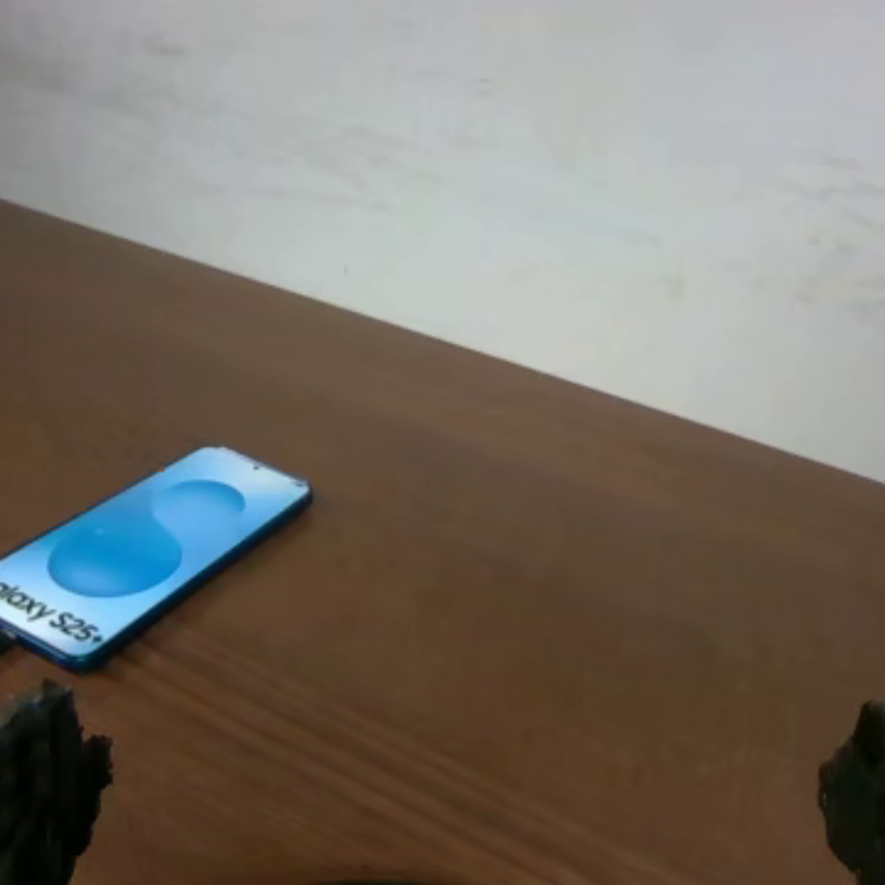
Q: Depth of the phone at <77, 591> from the viewer (centimeters)?
A: 33.8
Q: What is the longest dimension of the phone at <77, 591> (centimeters)?
A: 15.7
